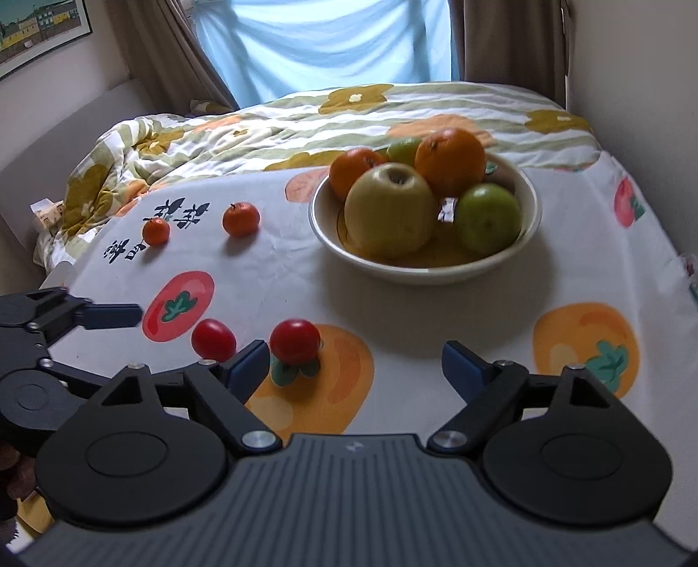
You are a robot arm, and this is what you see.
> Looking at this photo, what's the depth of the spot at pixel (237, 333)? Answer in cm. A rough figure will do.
24
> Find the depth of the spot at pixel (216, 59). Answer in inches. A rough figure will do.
56
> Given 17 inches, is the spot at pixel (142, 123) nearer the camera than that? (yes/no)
no
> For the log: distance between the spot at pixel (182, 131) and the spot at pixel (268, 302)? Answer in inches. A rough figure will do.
52
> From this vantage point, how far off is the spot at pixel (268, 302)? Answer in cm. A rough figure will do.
26
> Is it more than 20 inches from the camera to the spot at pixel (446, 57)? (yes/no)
yes
